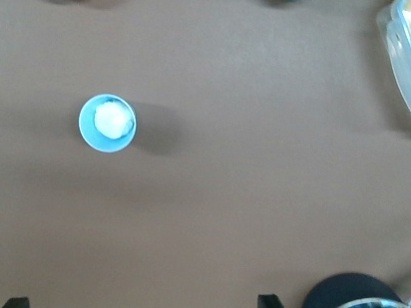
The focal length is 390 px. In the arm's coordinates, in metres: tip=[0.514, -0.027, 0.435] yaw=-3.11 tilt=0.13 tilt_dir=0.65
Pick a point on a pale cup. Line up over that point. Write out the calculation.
Pale cup: at (107, 123)
Going straight down, the gripper lands at: (191, 144)
Offset right in the image ~ -0.123 m
Offset up in the image ~ 0.035 m
Image right, in the arm's axes = (cos(yaw), sin(yaw)) = (cos(-3.11), sin(-3.11)) = (-1.000, -0.032)
Image up, in the arm's axes = (-sin(yaw), cos(yaw)) = (0.032, -1.000)
Move = offset right * image right + offset up * image up = -0.123 * (-1.000, -0.032) + 0.035 * (0.032, -1.000) = (0.124, -0.031) m
New position = tip + move = (0.514, -0.027) + (0.124, -0.031) = (0.638, -0.058) m
Length of the move = sqrt(0.124**2 + (-0.031)**2) = 0.128 m
Lined up already (within 0.02 m)? 0.128 >= 0.02, so no
